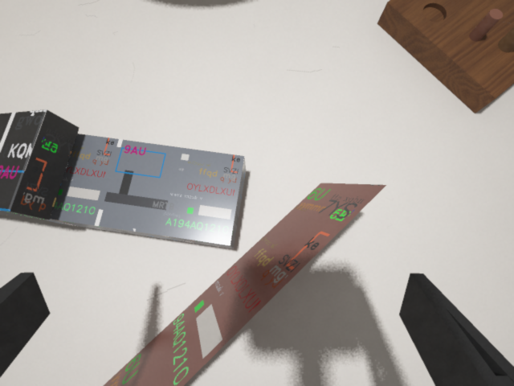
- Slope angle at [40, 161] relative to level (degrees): 70
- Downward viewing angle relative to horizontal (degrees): 75
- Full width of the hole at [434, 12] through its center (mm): 14
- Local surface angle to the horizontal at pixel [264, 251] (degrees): 67
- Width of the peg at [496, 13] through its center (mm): 7
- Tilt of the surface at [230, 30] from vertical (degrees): 90
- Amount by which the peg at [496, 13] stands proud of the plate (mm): 16
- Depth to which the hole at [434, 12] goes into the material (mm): 3
